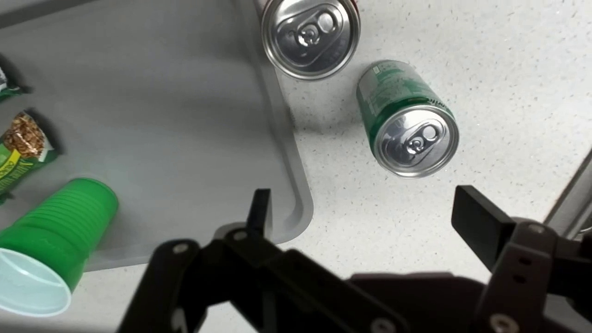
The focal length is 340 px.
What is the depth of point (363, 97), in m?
0.266
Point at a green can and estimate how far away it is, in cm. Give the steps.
Pixel: (410, 123)
Edges: (371, 148), (434, 92)
Apparent size = √((434 − 371)² + (148 − 92)²) = 84 px
True size ≈ 5.4 cm
Depth = focal length × true size ÷ apparent size = 340 × 5.4 ÷ 84 = 21.9 cm
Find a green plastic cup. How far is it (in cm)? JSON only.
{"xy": [50, 241], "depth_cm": 28.9}
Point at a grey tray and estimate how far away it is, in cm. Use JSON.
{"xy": [155, 98], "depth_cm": 32.1}
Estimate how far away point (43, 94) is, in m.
0.322
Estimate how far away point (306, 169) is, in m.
0.359
